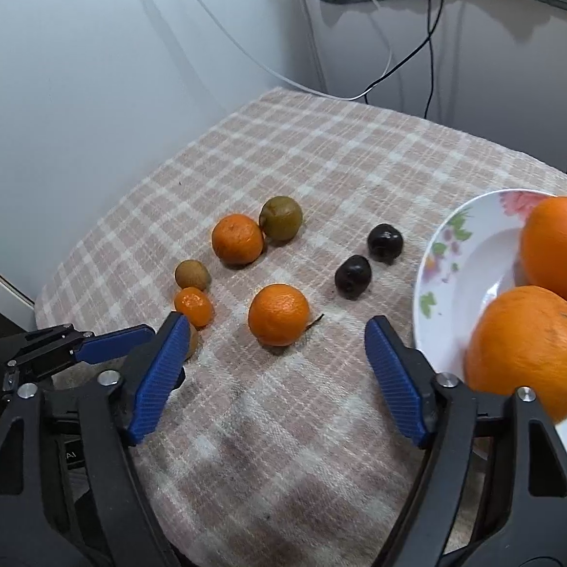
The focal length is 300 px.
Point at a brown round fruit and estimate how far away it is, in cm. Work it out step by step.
Position in the image: (189, 274)
Edge pixels: (174, 272), (210, 276)
Apparent span = √((210 - 174)² + (276 - 272)²) = 36 px
Real span ≈ 2.7 cm
Distance from the camera = focal length · real span / apparent span = 300 · 2.7 / 36 = 22.5 cm
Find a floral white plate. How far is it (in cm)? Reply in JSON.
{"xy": [469, 263], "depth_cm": 15.7}
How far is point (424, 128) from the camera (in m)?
0.274
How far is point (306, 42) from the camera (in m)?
0.463
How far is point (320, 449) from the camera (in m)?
0.131
